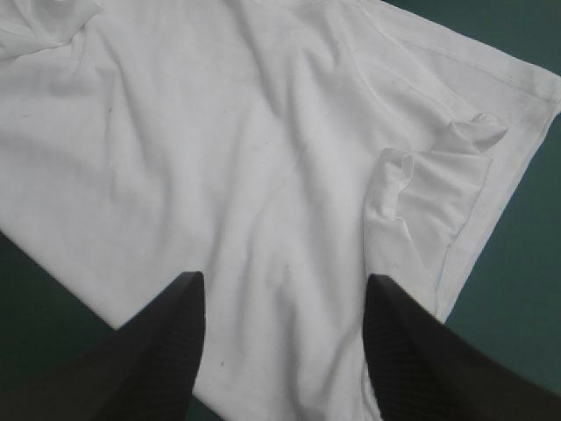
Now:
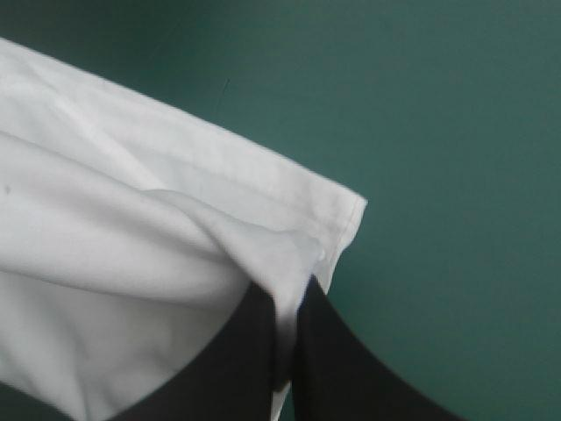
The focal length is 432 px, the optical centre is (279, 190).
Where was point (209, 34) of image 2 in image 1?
[449, 19]
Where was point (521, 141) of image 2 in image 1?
out of view
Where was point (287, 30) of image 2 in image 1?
[506, 25]
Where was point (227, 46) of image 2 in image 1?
[461, 29]
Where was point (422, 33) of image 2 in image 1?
out of view
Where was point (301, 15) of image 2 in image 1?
[518, 18]
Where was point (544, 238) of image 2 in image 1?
out of view
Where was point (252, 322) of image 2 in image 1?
on the gripper
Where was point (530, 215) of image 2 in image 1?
out of view
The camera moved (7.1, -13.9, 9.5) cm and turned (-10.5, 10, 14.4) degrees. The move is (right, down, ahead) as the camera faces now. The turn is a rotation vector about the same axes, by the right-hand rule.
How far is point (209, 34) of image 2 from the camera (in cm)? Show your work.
Same point in image 1: (449, 19)
Lens distortion: small
With the camera's turn undone = (449, 19) rotated by (10.5, -10, -14.4) degrees = (320, -101)
Disparity in y = -101 - 34 = -135 px
Pixels from centre = -101 - 190 = -291 px
Depth = (focal length * move down - pixels from centre * move ahead) / disparity = (432 * (-13.9) - (-291) * 9.5) / (-135) = (-6004.8 - (-2764.5)) / (-135) = -3240.3 / (-135) = 24.0 cm
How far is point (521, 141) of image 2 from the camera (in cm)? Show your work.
Same point in image 1: out of view, so can't triangulate
Depth by eye: about 23.9 cm
